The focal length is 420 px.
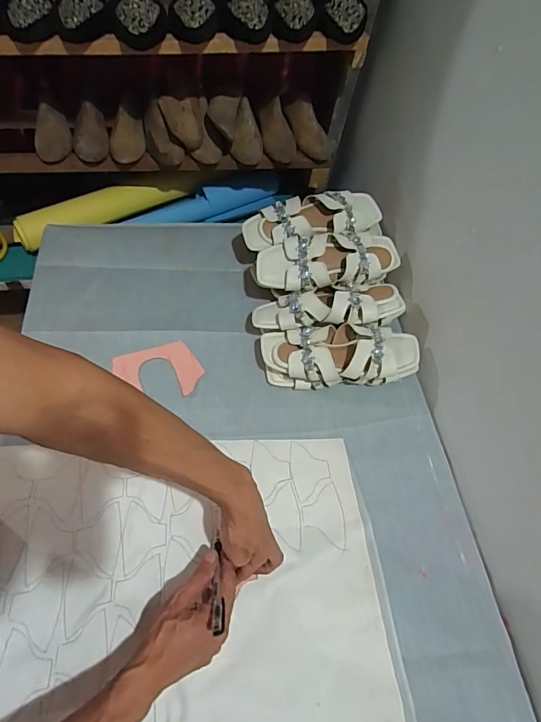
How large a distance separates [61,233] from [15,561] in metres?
0.601

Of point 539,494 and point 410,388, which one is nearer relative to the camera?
point 539,494

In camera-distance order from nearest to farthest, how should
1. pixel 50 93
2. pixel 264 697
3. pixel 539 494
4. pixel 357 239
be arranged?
pixel 264 697
pixel 539 494
pixel 357 239
pixel 50 93

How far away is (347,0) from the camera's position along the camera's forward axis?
2.411ft

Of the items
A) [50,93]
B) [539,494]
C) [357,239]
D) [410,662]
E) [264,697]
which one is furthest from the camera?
[50,93]

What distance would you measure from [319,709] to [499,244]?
0.707m

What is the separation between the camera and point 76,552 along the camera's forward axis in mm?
560

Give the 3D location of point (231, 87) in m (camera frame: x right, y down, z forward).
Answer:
(-0.095, -0.663, 0.990)

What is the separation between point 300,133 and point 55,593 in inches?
38.84

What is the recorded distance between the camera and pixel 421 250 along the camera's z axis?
2.609 feet

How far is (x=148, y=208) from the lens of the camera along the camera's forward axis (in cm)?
105.0

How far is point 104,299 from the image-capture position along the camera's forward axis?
77.2 centimetres

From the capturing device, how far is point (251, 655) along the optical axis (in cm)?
53.4

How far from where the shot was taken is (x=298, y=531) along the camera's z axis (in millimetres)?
615

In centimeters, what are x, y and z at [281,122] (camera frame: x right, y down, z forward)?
(2.3, -53.2, 92.0)

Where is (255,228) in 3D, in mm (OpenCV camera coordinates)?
(-29, -248, 775)

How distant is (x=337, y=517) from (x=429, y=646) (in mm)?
184

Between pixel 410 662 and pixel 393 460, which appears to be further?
pixel 393 460

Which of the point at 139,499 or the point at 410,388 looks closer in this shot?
the point at 139,499

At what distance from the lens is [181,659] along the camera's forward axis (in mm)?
451

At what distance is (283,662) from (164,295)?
60.2cm

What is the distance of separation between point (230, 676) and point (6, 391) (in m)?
0.461

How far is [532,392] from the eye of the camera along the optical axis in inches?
26.45
